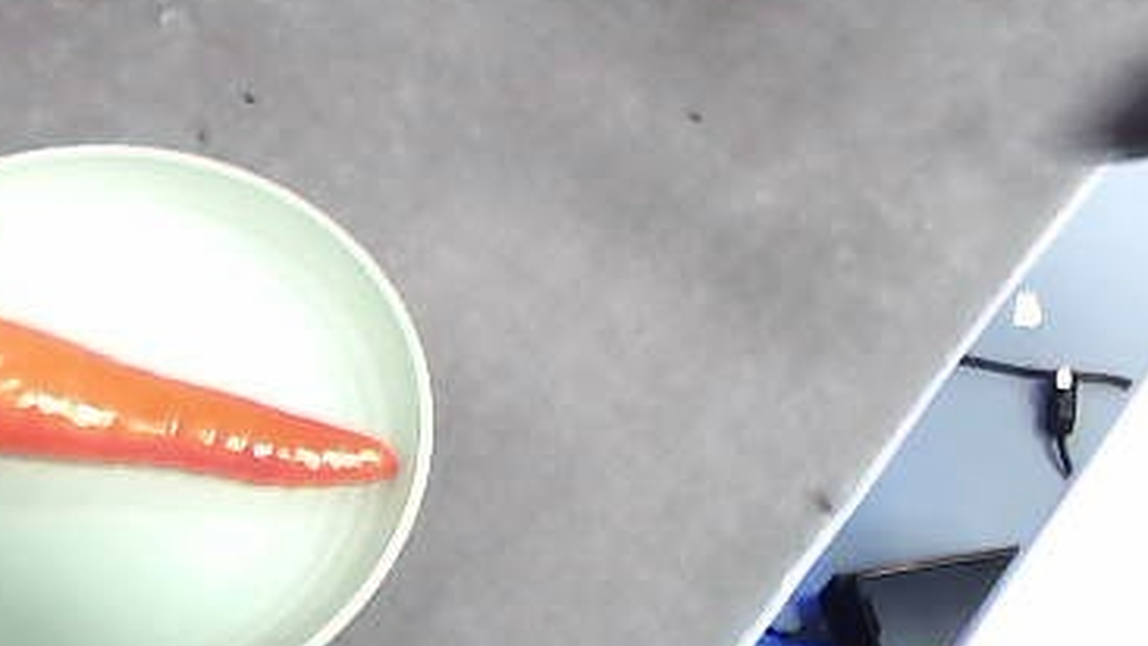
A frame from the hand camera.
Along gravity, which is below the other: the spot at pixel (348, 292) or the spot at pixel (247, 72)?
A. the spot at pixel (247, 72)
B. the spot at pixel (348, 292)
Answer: A. the spot at pixel (247, 72)
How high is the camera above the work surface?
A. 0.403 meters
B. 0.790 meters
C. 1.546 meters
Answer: A. 0.403 meters
